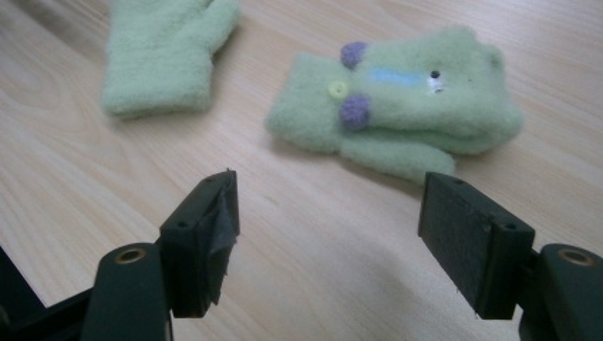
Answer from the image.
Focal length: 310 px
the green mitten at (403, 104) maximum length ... 10.7 cm
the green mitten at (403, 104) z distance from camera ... 14.0 cm
